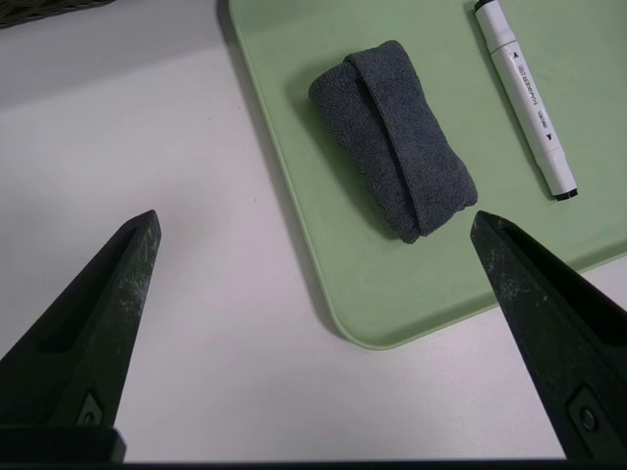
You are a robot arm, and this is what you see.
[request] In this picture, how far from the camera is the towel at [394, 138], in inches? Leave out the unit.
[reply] 9.8
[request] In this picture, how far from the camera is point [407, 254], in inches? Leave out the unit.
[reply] 11.5
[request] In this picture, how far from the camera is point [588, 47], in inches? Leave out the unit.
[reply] 13.2
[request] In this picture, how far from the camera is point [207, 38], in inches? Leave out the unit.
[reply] 10.9
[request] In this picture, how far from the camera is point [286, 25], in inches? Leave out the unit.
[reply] 11.3
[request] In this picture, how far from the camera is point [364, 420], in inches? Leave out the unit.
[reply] 11.0
